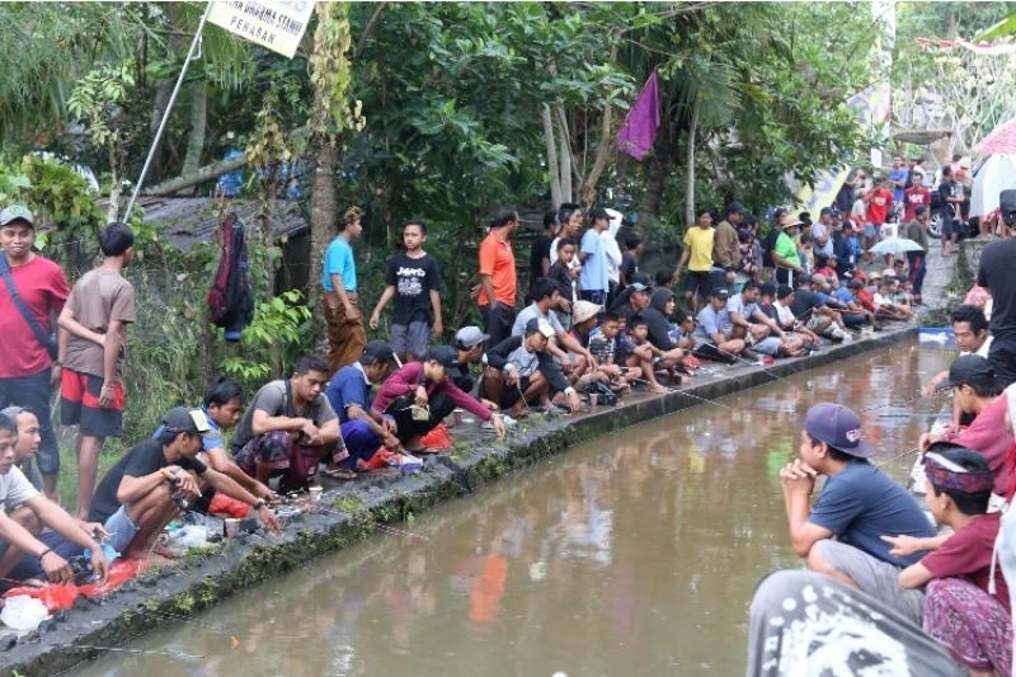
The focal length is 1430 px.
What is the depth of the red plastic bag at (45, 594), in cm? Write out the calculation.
Edge pixels: (4, 596), (79, 590)
Actual size ≈ 34.7 cm
Size in pixels = √((79 − 4)² + (596 − 590)²) = 75 px
Depth = focal length × actual size / size in pixels = 1430 × 34.7 / 75 = 661.6 cm
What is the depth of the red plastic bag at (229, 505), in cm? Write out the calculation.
Edge pixels: (210, 499), (248, 515)
Actual size ≈ 24.3 cm
Size in pixels = √((248 − 210)² + (515 − 499)²) = 41 px
Depth = focal length × actual size / size in pixels = 1430 × 24.3 / 41 = 847.5 cm
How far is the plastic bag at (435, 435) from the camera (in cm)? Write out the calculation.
Edge pixels: (420, 444), (447, 425)
Actual size ≈ 24.7 cm
Size in pixels = √((447 − 420)² + (444 − 425)²) = 33 px
Depth = focal length × actual size / size in pixels = 1430 × 24.7 / 33 = 1070.3 cm
